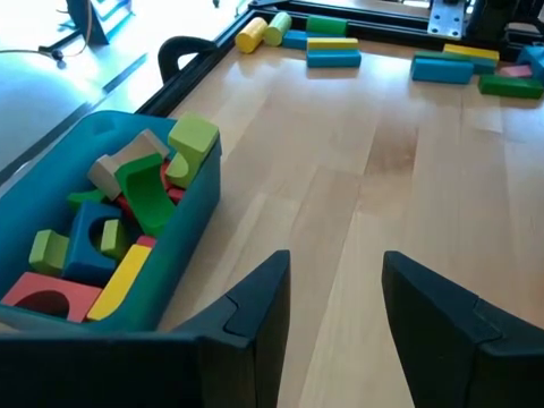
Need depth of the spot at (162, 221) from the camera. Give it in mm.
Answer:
292
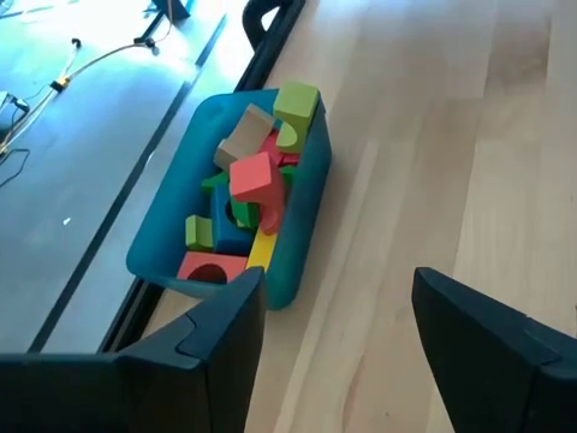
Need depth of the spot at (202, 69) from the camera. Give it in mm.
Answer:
2252
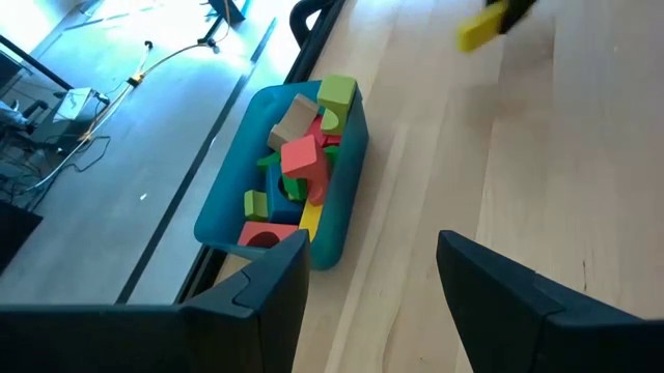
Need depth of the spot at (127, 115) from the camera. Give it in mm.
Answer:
2494
